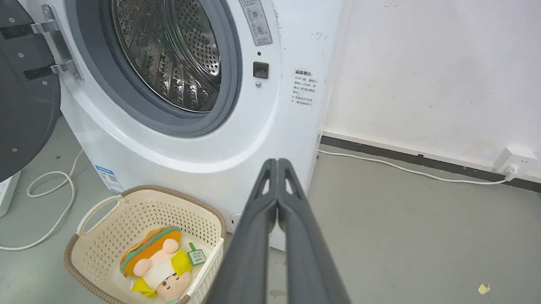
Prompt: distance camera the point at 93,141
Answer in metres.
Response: approx. 0.554 m

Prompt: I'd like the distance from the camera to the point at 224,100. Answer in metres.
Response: approx. 0.367 m

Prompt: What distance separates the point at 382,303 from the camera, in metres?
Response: approx. 0.515 m

